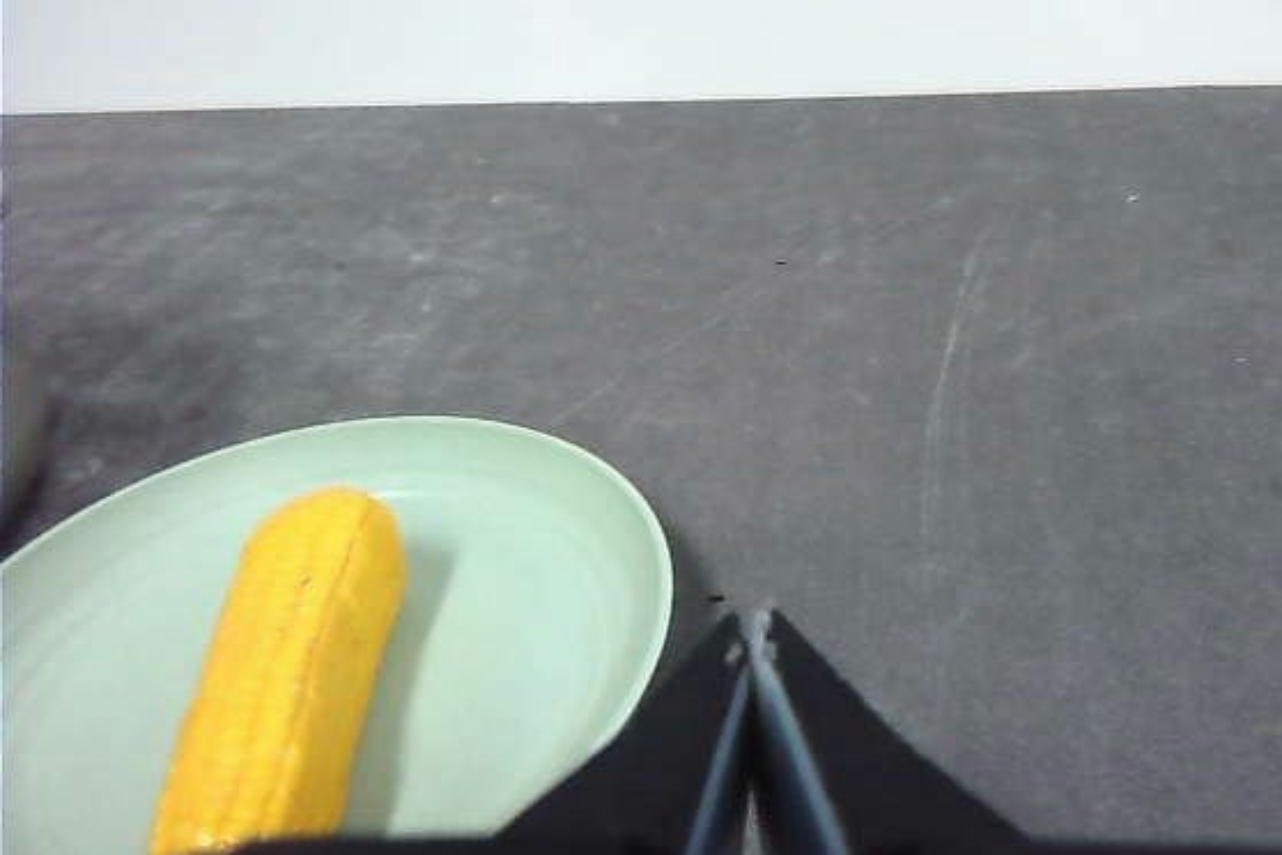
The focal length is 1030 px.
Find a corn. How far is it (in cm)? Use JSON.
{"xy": [267, 738], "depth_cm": 22.6}
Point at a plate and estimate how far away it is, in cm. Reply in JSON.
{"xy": [534, 619], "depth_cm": 30.2}
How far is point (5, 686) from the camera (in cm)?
27.9
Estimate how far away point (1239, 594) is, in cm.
30.4
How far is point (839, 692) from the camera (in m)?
0.106
